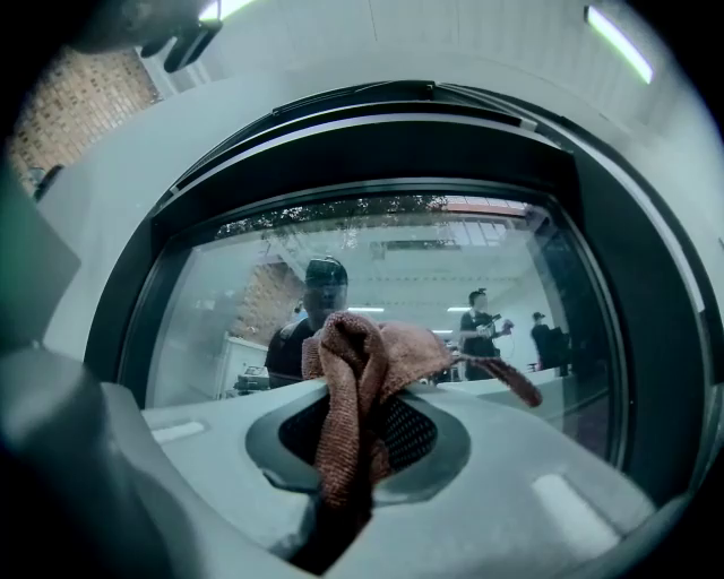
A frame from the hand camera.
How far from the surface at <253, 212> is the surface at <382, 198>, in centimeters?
25.1 centimeters.

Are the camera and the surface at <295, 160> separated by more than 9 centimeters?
Yes.

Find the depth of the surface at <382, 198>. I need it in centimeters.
25.3 centimeters.

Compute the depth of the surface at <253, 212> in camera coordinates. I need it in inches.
11.3 inches.

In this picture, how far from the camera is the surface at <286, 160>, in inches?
8.1 inches.

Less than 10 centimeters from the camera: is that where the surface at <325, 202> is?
No.

